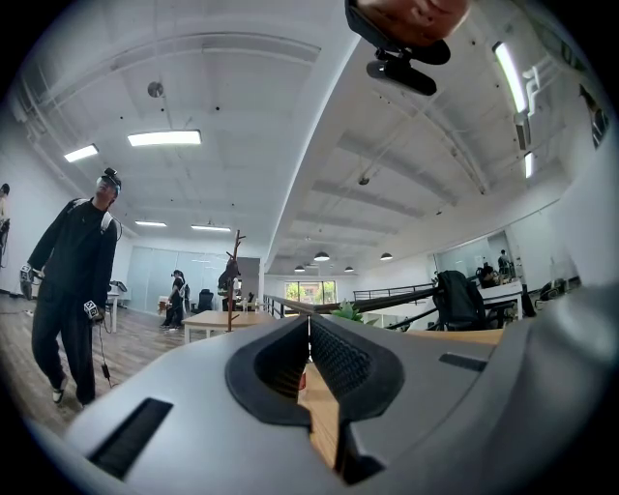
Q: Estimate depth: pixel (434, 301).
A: 1135 mm
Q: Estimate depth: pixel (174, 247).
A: 4079 mm
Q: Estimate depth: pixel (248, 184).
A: 3212 mm
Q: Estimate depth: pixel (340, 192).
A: 3701 mm
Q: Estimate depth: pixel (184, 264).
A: 4048 mm
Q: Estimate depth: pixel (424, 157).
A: 2380 mm
